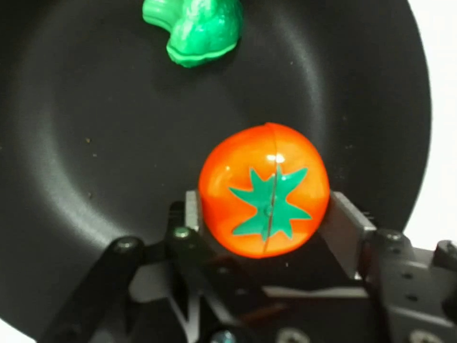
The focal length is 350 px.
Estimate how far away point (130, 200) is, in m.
0.267
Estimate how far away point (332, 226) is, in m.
0.157
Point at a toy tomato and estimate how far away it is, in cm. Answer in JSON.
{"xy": [263, 182], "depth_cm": 14.1}
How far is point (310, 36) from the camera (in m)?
0.212
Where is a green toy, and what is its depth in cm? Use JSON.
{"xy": [203, 22], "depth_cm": 19.9}
